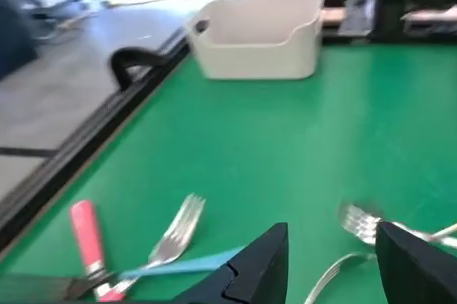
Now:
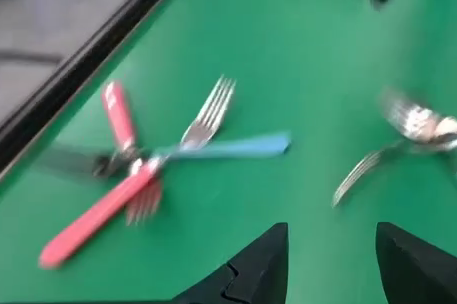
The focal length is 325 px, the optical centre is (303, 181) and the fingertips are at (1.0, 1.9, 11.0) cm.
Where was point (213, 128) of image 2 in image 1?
[183, 243]
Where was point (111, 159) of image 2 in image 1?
[77, 284]
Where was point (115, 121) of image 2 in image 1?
[83, 242]
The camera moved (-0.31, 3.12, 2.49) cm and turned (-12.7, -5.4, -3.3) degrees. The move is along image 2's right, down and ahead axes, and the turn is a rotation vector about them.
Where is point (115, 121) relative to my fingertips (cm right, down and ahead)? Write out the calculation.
Same point in image 1: (83, 242)
Lens distortion: small
With the camera's turn undone = (83, 242) rotated by (12.7, 5.4, 3.3) degrees = (127, 157)
Disparity in y = 157 - 121 = 36 px
Pixels from centre = 157 - 181 = -24 px
Depth = (focal length × move down - pixels from centre × move ahead) / disparity = (325 × 3.12 - (-24) × 2.49) / 36 = (1014 - (-59.76)) / 36 = 1073.76 / 36 = 29.8 cm
Right of the camera = (x - centre x) × depth / focal length = (115 - 303) × 29.8 / 325 = -17.2 cm
Down from the camera = (y - centre y) × depth / focal length = (121 - 181) × 29.8 / 325 = -5.5 cm
Offset = (right, down, depth) - fingertips = (-17.2, -5.5, 29.8) - (1.0, 1.9, 11.0) = (-18.2, -7.4, 18.8) cm
Is that point where the fingertips would close? no
